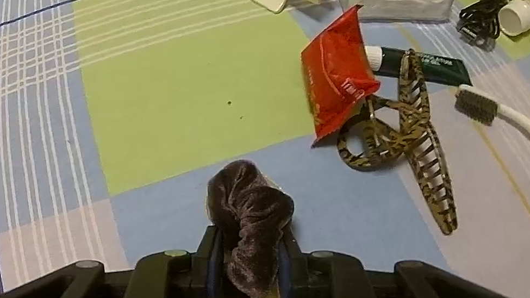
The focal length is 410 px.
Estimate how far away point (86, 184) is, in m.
0.205
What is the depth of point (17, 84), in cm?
23.7
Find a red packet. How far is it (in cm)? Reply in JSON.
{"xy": [338, 76], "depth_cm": 20.3}
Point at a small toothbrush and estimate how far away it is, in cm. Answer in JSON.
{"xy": [471, 101], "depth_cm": 23.0}
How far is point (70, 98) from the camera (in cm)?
23.2
